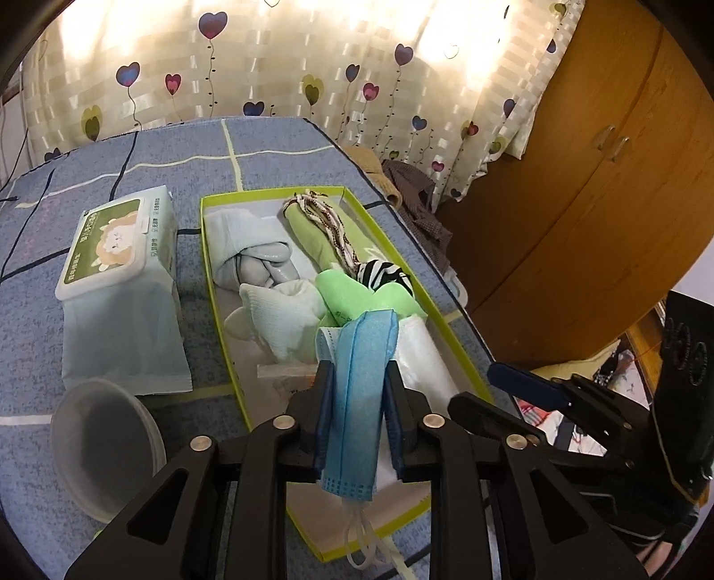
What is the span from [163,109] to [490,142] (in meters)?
0.853

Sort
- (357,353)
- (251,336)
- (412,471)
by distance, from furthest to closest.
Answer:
(251,336) > (357,353) > (412,471)

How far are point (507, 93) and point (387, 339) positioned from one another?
0.843 m

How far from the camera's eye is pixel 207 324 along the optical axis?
180 mm

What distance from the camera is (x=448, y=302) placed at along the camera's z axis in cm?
25.5

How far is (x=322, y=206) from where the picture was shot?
0.753 feet

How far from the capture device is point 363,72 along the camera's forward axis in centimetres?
47.7

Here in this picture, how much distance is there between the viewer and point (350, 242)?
222 millimetres

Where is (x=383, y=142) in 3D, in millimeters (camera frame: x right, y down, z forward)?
(86, -471, 728)

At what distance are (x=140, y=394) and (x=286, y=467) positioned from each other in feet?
0.343

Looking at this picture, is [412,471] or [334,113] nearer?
[412,471]

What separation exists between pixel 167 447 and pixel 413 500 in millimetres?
157

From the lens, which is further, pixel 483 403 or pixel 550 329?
pixel 550 329

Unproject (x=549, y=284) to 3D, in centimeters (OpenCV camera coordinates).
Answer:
(62.6, -4.9, 72.5)

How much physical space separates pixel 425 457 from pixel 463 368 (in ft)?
0.461

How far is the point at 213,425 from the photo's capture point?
0.464ft

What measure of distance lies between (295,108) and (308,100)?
0.119 feet

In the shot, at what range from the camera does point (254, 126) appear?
1.285 feet

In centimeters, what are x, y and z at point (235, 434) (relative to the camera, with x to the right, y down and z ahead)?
(-7.4, 8.3, 14.3)

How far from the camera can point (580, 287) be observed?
627 millimetres

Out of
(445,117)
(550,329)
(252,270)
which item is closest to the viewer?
(252,270)

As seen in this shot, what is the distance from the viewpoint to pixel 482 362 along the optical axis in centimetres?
22.8

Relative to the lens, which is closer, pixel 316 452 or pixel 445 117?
pixel 316 452
